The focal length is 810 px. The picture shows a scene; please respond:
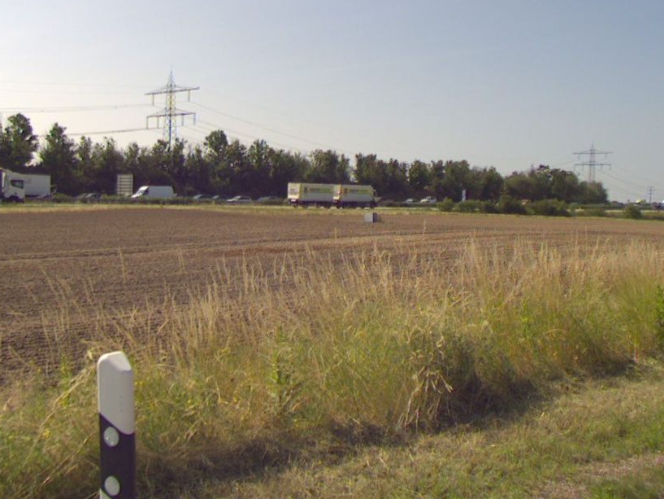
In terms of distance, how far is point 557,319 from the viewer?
859 cm

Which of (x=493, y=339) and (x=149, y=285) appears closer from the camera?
(x=493, y=339)

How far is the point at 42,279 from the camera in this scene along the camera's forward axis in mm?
20004

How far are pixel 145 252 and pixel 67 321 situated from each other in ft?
50.3

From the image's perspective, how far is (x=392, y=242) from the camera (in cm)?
3548

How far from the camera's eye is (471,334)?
8.16m

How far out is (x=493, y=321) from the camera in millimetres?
7934

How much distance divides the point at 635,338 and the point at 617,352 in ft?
2.46

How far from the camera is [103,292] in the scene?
17859 millimetres

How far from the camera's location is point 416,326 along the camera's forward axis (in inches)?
271

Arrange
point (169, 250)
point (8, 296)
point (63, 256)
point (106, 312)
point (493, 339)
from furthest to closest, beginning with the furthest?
point (169, 250)
point (63, 256)
point (8, 296)
point (106, 312)
point (493, 339)

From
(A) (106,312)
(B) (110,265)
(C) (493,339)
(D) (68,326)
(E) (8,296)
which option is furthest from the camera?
(B) (110,265)

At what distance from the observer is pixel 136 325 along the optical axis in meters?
13.6

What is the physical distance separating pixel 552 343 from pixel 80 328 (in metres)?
7.79

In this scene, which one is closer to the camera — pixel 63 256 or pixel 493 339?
pixel 493 339

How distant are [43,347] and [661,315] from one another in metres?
8.27

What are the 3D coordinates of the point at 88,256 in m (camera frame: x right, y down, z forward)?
(-8.38, 0.26, 26.88)

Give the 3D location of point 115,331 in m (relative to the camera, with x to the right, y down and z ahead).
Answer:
(-3.54, 1.29, 12.90)

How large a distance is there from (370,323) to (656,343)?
4427 mm

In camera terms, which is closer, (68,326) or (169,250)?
(68,326)

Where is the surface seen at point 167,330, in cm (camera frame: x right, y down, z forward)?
(-275, 131, 1325)

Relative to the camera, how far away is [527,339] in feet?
28.4

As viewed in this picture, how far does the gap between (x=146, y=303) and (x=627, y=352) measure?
9.58 metres
